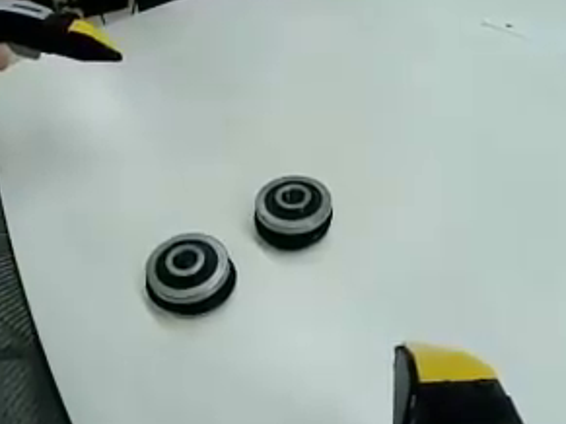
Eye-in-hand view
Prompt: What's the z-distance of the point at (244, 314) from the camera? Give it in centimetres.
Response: ~19.6 centimetres

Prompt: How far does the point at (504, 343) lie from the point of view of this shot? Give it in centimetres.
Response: ~17.2 centimetres

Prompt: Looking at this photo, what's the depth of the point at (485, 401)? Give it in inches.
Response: ~3.2 inches

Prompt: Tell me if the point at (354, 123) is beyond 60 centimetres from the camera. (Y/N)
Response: N

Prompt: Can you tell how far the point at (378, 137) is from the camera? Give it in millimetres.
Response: ~293 millimetres

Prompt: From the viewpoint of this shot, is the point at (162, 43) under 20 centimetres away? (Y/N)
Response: N

